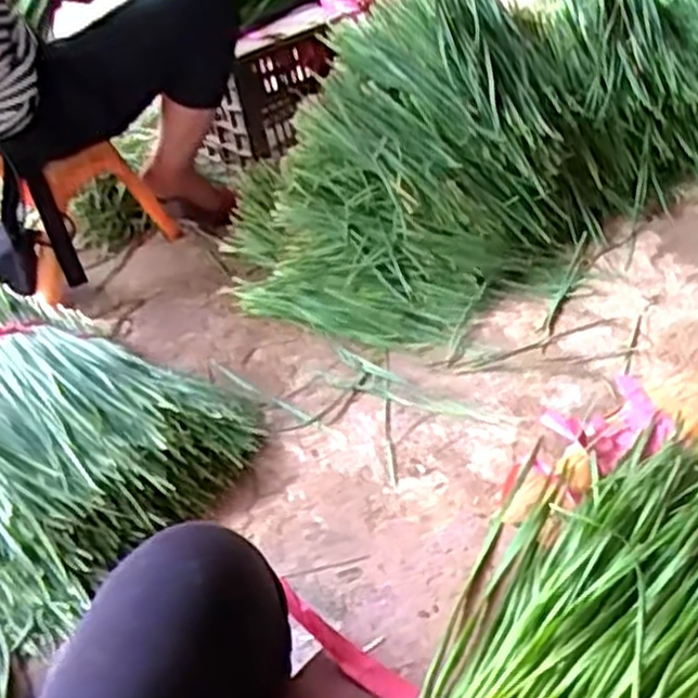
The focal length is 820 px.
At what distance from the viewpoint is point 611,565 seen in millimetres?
561

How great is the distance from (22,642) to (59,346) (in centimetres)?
40.3

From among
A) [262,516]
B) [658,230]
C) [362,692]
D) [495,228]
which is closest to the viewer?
[362,692]

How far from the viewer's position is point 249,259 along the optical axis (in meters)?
1.635

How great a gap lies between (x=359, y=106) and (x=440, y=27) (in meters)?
0.231

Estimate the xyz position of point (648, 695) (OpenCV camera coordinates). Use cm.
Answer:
(18.0, 21.0, 45.3)

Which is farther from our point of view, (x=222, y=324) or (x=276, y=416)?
(x=222, y=324)

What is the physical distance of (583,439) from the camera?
30.58 inches

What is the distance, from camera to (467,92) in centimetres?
156.2

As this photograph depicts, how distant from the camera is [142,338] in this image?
4.858 ft

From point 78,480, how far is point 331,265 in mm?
599

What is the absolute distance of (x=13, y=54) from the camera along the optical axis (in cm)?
133.5

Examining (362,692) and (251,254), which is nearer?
(362,692)

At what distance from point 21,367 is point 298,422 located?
0.383 m

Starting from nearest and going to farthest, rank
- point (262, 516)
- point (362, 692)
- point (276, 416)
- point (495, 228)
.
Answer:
point (362, 692)
point (262, 516)
point (276, 416)
point (495, 228)

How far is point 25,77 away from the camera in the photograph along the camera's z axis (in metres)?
1.342

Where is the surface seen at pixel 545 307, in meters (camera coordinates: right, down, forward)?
(0.355, -0.073, 1.448)

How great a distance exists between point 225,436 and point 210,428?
0.025 metres

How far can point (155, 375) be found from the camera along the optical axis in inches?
48.21

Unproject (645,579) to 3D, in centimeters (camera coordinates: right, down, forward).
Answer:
(21.2, 16.5, 54.7)

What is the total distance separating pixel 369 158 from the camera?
1.495 metres

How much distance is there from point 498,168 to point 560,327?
0.327 m

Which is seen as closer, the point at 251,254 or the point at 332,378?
the point at 332,378
